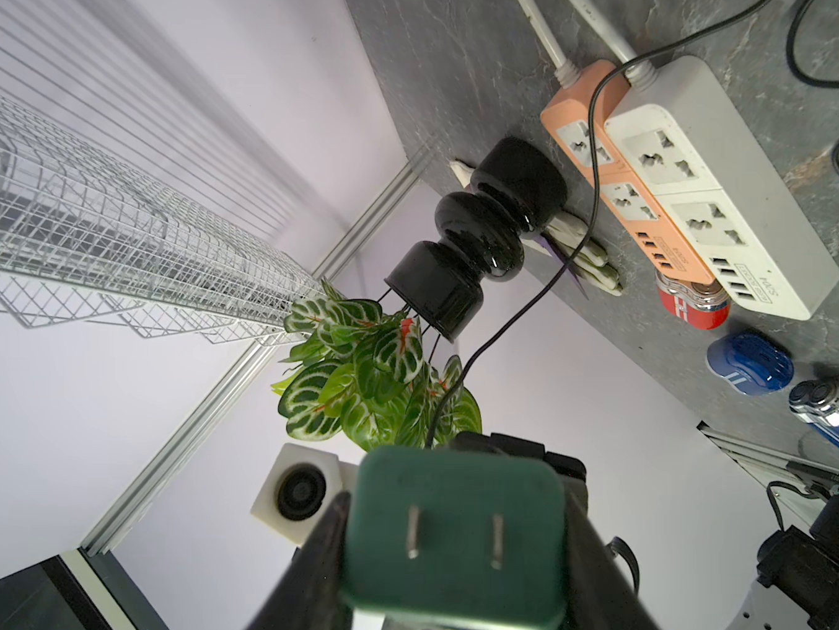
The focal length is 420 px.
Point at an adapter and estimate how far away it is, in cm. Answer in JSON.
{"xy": [677, 129], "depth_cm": 20.3}
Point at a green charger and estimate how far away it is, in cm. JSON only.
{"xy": [454, 530], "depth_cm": 7.5}
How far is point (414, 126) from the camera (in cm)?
60.0
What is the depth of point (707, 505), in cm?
74.2
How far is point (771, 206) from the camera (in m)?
0.220
